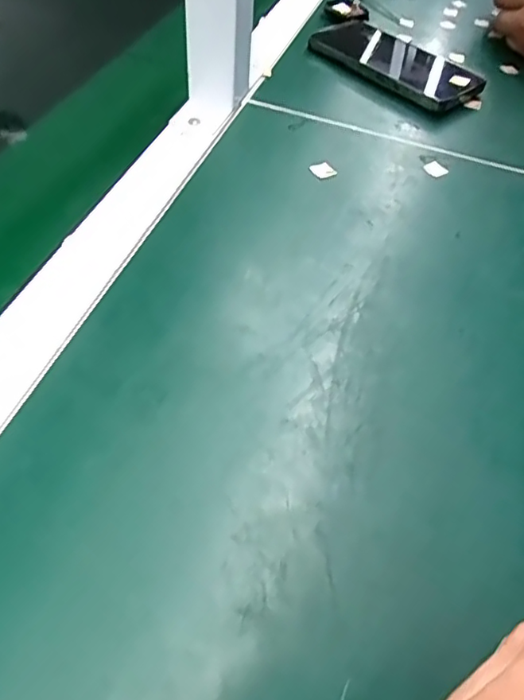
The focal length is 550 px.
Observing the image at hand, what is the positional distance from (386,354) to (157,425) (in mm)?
135

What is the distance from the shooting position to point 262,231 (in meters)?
0.373

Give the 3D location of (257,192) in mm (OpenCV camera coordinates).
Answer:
(-3, -113, 397)

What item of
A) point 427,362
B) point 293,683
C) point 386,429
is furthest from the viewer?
point 427,362

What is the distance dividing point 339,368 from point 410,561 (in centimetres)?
10.5

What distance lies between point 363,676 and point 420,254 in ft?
0.845

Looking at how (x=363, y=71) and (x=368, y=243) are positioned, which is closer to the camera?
(x=368, y=243)

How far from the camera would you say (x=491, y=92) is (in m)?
0.511

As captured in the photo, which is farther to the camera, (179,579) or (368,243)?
(368,243)

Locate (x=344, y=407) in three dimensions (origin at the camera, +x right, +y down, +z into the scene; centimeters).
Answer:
(4.3, 3.0, 28.8)

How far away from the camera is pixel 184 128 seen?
434 mm

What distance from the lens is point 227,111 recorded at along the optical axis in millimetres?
446

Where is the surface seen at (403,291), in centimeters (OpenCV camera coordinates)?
(9.0, -3.7, 34.8)

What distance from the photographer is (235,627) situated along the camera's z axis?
220mm

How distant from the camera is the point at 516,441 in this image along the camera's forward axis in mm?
291

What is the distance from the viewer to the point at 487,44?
1.960 ft

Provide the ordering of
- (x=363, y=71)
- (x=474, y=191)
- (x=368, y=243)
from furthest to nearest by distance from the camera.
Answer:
(x=363, y=71), (x=474, y=191), (x=368, y=243)

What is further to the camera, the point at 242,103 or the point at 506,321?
the point at 242,103

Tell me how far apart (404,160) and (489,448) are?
250 millimetres

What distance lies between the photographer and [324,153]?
1.408 ft

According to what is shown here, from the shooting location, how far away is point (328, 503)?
10.00 inches

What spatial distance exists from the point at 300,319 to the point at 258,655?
17.8cm

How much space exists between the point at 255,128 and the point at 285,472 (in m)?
0.308
